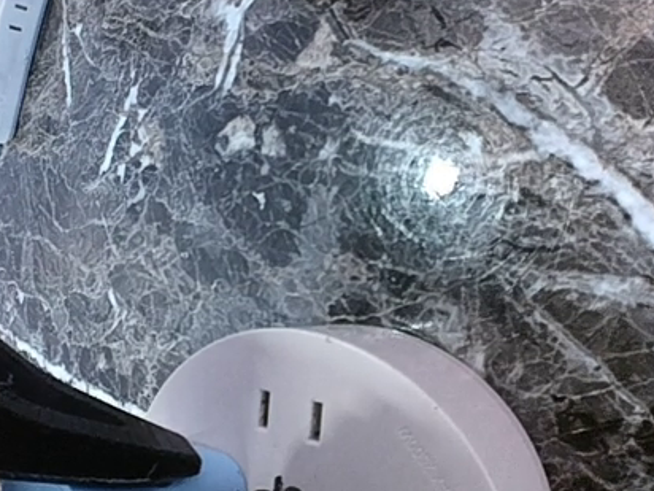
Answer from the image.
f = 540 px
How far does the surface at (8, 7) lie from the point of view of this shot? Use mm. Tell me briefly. The surface at (8, 7) sits about 248 millimeters away.
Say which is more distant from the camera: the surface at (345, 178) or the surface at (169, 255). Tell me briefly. I'd go with the surface at (169, 255).
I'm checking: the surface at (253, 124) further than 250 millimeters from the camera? No
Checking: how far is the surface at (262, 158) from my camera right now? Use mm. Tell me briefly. It's roughly 151 millimeters from the lens.
